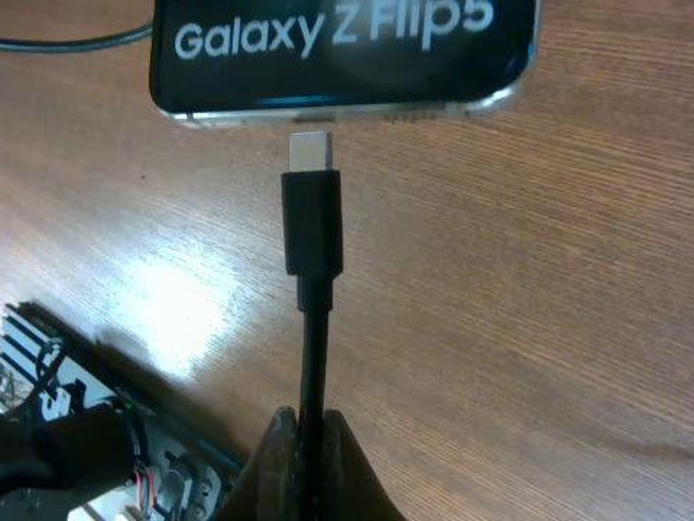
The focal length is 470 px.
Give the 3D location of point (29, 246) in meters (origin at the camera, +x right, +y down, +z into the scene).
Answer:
(-0.315, -0.014, 0.443)

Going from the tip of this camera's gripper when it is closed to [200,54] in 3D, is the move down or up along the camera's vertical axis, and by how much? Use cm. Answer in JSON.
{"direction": "up", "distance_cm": 7.1}

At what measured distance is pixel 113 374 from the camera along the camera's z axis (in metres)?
0.384

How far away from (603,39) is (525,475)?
21.7cm

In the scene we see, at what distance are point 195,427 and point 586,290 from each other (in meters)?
0.282

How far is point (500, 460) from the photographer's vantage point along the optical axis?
25.3cm

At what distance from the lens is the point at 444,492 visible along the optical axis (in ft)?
0.878

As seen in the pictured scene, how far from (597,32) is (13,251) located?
524 millimetres

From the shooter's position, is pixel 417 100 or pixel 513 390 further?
pixel 513 390

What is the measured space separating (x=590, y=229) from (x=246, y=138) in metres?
0.218

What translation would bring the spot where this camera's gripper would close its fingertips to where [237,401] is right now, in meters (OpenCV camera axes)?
(-0.072, 0.066, 0.237)

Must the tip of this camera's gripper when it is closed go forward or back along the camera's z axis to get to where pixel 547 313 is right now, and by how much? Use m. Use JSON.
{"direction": "forward", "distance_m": 0.146}

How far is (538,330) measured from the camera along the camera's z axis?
0.243m

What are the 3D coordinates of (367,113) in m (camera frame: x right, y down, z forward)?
(0.003, -0.024, 0.077)

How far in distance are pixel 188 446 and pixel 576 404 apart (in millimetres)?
246

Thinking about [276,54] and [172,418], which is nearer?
[276,54]

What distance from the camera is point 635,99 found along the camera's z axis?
0.221 m

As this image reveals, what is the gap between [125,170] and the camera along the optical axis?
376 millimetres

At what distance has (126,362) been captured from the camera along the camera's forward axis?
0.383m

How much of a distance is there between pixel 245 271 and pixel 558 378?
20.2 centimetres

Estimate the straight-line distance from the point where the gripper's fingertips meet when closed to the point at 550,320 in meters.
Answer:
0.181

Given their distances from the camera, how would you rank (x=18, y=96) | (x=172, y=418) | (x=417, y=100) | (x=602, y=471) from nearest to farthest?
(x=417, y=100)
(x=602, y=471)
(x=172, y=418)
(x=18, y=96)

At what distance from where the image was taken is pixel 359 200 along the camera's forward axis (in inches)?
11.18

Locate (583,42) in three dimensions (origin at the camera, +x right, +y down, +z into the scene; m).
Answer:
(0.112, -0.104, 0.230)

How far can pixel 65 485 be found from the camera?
28.2 cm

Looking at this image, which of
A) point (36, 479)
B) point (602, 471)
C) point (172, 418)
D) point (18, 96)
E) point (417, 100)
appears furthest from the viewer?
point (18, 96)

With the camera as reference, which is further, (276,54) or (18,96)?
(18,96)
